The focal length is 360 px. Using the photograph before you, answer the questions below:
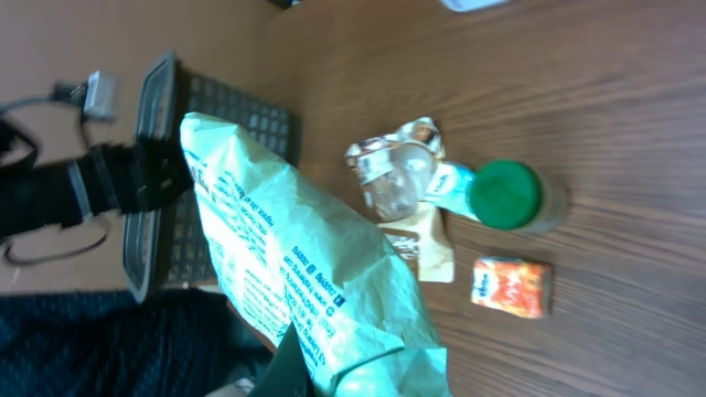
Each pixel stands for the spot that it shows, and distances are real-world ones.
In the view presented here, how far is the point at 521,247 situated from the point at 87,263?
98.5cm

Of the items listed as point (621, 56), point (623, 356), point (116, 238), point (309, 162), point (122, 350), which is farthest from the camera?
point (122, 350)

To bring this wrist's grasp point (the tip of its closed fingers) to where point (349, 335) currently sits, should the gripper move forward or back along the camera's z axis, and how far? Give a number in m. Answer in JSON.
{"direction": "back", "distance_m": 0.029}

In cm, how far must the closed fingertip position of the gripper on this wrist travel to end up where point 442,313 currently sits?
40.7

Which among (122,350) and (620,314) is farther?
(122,350)

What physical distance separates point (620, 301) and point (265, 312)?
0.36 metres

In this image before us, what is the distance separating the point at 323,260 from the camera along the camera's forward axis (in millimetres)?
75

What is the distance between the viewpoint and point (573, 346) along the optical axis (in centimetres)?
34.7

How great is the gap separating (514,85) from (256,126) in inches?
18.14

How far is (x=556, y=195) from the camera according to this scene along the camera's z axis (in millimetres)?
339

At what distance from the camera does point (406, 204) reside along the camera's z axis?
1.649ft

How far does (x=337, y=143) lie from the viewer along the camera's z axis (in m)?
0.68

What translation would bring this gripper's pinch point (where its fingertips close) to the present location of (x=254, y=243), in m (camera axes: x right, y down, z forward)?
(-0.024, -0.023, -0.006)

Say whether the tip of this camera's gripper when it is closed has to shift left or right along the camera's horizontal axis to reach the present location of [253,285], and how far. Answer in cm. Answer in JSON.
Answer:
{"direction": "left", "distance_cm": 2.6}

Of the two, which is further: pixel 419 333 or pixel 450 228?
pixel 450 228

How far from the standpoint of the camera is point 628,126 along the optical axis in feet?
1.08

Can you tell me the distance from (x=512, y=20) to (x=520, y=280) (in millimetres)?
305

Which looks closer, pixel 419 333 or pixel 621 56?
pixel 419 333

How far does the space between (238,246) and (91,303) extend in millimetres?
1191

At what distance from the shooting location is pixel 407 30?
0.56 meters

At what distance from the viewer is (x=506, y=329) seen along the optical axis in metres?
0.40

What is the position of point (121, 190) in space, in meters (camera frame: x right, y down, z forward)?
(-0.201, -0.006, 0.313)

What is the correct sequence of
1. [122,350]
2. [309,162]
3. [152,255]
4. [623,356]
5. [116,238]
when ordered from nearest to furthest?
1. [623,356]
2. [152,255]
3. [309,162]
4. [116,238]
5. [122,350]

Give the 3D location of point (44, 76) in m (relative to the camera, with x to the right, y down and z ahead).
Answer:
(-0.642, -0.253, 0.746)

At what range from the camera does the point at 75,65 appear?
77.5cm

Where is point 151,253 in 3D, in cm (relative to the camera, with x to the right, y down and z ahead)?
(-31.2, 8.9, 56.0)

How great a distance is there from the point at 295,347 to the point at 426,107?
490 millimetres
